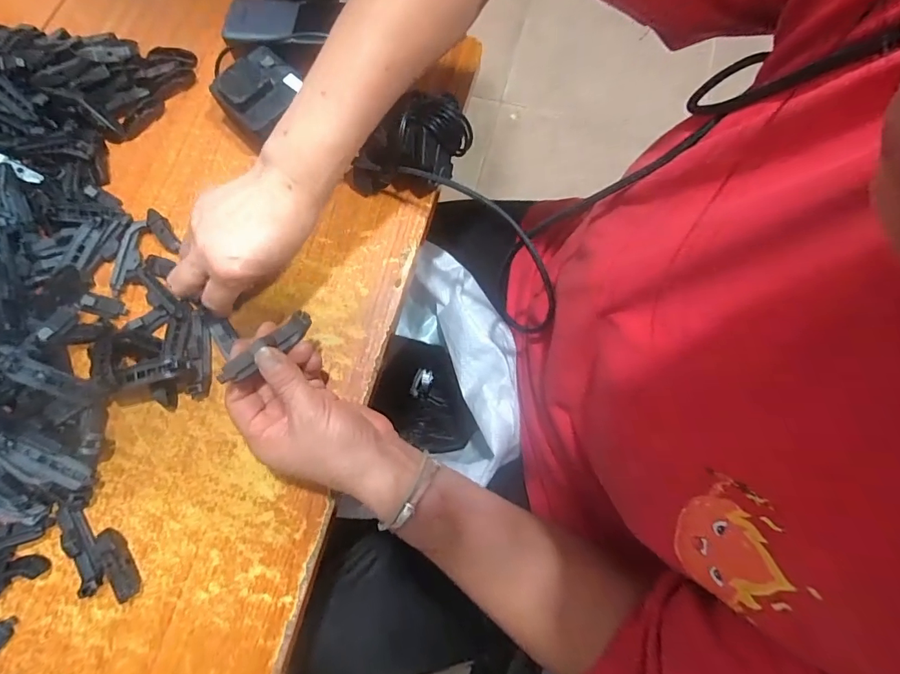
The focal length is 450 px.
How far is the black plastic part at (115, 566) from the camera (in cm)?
34.4
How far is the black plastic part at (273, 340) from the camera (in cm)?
33.4
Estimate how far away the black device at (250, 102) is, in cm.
44.5
